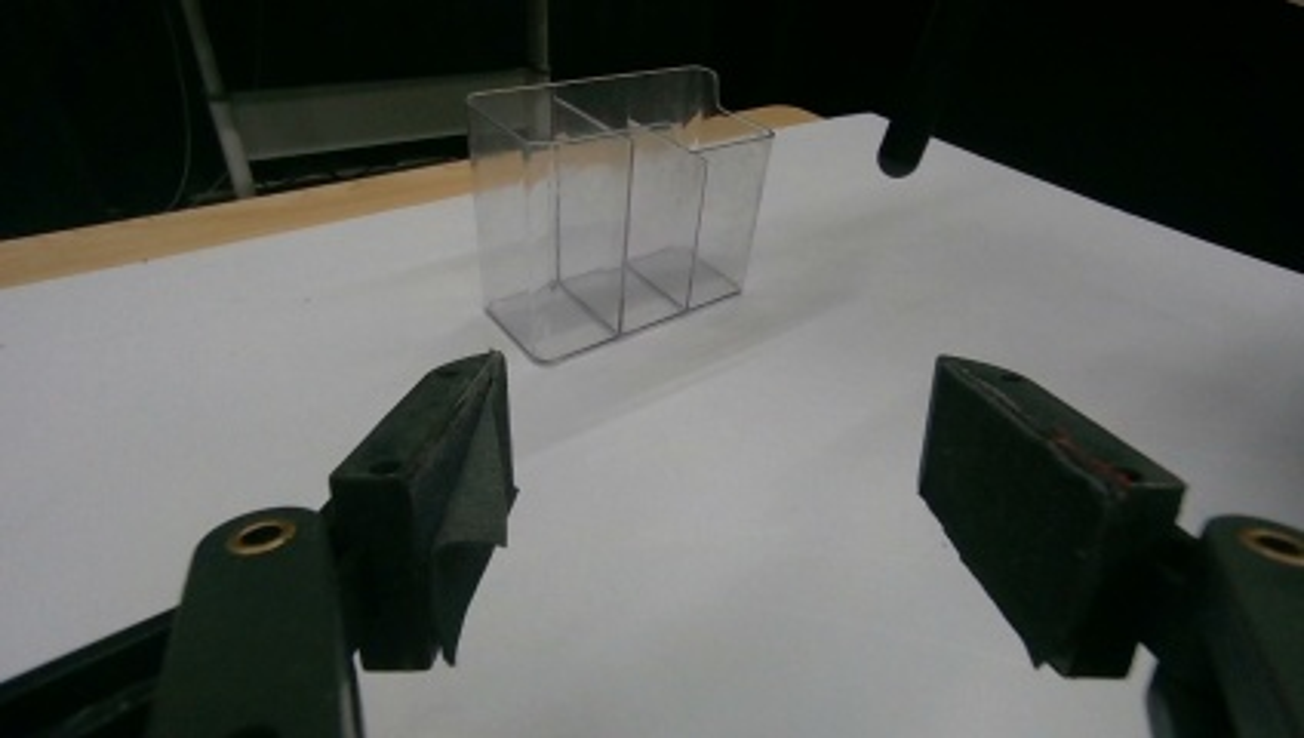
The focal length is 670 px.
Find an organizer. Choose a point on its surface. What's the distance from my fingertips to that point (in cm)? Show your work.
Where the fingertips would meet: at (709, 413), depth: about 11.4 cm
Organizer: at (616, 164), depth: about 25.9 cm
Forward = object depth - fingertip depth = 25.9 - 11.4 = 14.5 cm
Right of the fingertips: about -2.4 cm
Down from the fingertips: about -8.7 cm
Straight-line distance = sqrt(forward^2 + right^2 + down^2) = sqrt(14.5^2 + (-2.4)^2 + (-8.7)^2) = 17.1 cm
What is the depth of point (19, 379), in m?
0.260
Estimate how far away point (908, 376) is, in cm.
31.9
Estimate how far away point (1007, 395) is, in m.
0.077
